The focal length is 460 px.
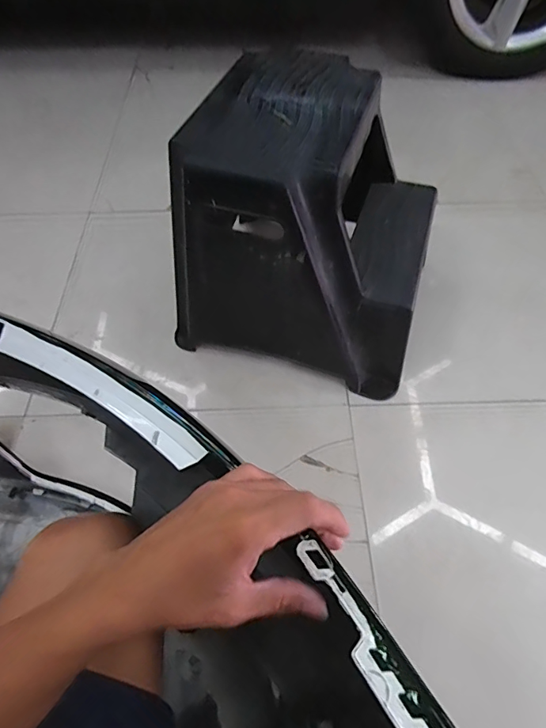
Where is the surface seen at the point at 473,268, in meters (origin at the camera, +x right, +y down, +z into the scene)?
(0.467, -0.222, 1.071)

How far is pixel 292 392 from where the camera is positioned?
0.857 metres

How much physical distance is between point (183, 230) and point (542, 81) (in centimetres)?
154.0

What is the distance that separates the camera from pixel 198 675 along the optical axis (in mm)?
619

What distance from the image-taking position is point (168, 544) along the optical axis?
251mm

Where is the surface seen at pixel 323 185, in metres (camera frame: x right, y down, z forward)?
(0.069, -0.244, 0.629)

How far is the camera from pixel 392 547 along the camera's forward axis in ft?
2.374

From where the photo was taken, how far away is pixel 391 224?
84.9cm

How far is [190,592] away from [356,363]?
635 mm

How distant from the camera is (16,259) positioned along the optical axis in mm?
1055

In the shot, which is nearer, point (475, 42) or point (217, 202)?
point (217, 202)

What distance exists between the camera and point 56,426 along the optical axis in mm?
844

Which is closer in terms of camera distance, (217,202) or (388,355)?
(217,202)

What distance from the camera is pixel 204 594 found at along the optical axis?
24.7 cm

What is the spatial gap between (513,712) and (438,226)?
96.5 cm

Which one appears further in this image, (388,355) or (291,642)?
(388,355)

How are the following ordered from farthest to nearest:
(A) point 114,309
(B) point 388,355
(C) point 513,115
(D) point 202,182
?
(C) point 513,115
(A) point 114,309
(B) point 388,355
(D) point 202,182

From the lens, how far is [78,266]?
1053 mm

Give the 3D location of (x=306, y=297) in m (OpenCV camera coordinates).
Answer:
(0.055, -0.108, 0.752)

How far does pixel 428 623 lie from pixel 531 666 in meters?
0.138

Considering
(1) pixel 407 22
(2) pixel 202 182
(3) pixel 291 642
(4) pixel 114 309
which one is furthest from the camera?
(1) pixel 407 22

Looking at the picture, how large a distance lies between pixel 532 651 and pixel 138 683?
0.564m

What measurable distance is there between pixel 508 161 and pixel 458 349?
751 mm
